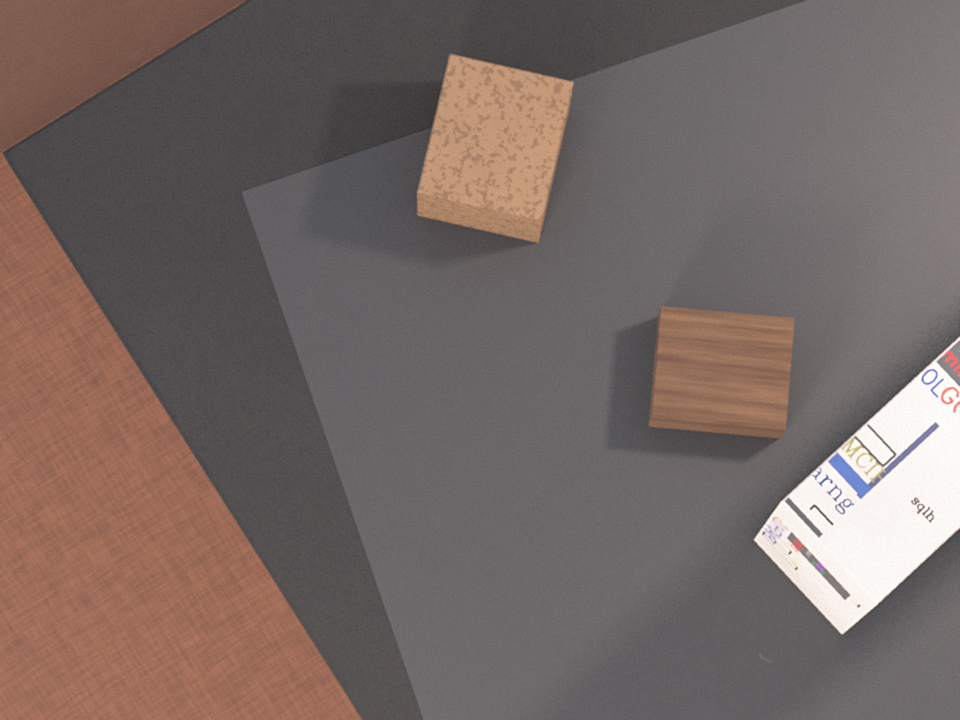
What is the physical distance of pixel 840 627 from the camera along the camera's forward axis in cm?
196.7

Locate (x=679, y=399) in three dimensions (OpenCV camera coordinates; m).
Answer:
(0.093, 0.018, 1.964)

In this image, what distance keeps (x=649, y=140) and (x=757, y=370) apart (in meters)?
0.129

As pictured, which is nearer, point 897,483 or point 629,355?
point 897,483

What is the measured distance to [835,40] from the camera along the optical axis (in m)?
2.022

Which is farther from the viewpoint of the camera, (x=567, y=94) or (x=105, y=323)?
(x=105, y=323)

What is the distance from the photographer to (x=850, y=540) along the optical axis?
71.82 inches

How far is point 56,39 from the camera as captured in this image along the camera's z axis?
275.9 cm

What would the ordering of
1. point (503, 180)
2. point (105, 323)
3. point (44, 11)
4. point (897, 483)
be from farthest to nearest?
point (105, 323), point (44, 11), point (503, 180), point (897, 483)

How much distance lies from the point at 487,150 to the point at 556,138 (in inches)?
1.27

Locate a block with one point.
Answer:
(721, 372)

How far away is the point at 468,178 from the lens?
1948 mm

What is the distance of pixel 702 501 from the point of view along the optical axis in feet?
6.524

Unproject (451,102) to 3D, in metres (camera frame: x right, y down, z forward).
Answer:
(-0.013, -0.119, 1.954)

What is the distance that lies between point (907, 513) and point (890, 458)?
0.025 m

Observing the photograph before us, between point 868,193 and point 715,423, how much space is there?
0.462 ft

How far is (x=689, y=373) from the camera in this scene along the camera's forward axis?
1.966m

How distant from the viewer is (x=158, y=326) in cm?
199.8
